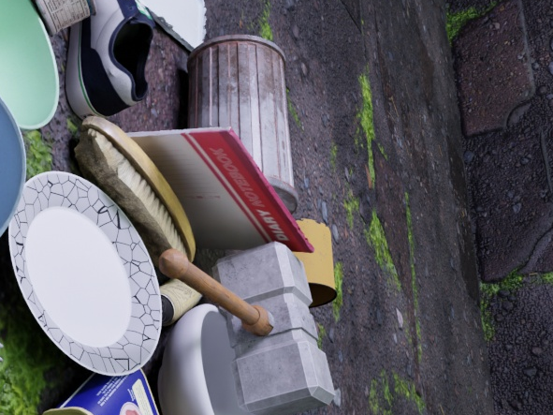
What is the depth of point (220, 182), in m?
0.88
